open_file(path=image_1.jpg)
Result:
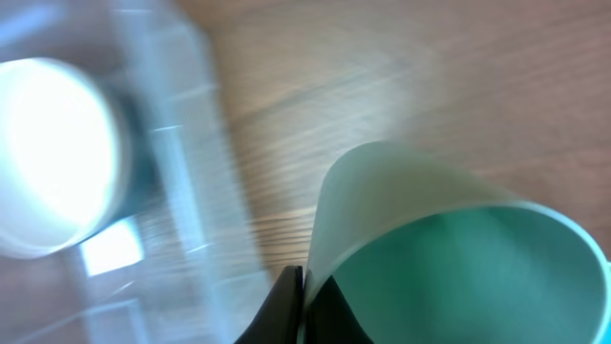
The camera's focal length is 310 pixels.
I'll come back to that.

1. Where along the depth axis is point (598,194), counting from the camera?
Approximately 26 centimetres
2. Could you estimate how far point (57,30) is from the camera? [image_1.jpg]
Approximately 35 centimetres
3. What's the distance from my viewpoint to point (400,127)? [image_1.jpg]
Approximately 29 centimetres
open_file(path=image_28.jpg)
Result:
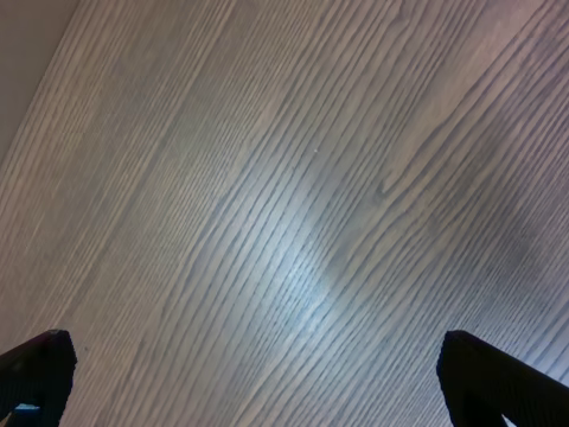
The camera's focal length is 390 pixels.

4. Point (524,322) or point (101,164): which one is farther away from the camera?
Point (101,164)
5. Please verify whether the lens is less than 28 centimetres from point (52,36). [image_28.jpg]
No
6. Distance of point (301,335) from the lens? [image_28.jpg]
Approximately 35 centimetres
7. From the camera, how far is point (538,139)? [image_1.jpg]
Approximately 26 centimetres
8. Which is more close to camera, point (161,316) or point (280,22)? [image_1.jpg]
Point (280,22)
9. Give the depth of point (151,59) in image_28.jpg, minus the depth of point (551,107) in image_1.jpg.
12 centimetres
